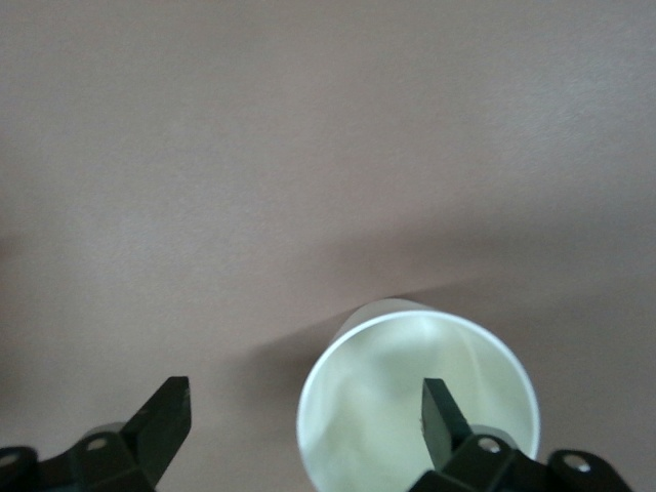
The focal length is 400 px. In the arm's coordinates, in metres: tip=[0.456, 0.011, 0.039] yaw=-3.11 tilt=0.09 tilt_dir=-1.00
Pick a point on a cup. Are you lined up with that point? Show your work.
Cup: pixel (359, 419)
Where the gripper would land: (306, 400)
Error right in the picture ≈ 0.022 m
Error up in the picture ≈ -0.020 m
Picture right, in the arm's axes = (cos(yaw), sin(yaw)) = (cos(-3.11), sin(-3.11)) = (-1.000, -0.032)
Picture up, in the arm's axes = (-sin(yaw), cos(yaw)) = (0.032, -1.000)
Move = error right × picture right + error up × picture up = 0.022 × (-1.000, -0.032) + (-0.020) × (0.032, -1.000) = (-0.023, 0.019) m
Target = tip + move = (0.456, 0.011) + (-0.023, 0.019) = (0.433, 0.030) m
Distance to move = √((-0.023)² + 0.019²) = 0.030 m
Lined up (within 0.02 m)? 0.030 ≥ 0.02, so no
